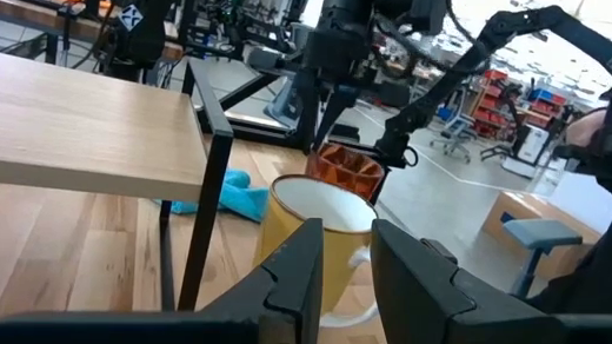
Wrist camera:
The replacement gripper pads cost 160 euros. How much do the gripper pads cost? The gripper pads cost 160 euros.
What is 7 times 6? 7 times 6 is 42.
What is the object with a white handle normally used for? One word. Drinking
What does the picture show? A robot gripper's view of a yellow mug with a white inside on a wooden surface, beside a small wooden shelf with a black frame, with robot arms and a workshop behind.
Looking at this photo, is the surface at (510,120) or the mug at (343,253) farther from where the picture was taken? The surface at (510,120)
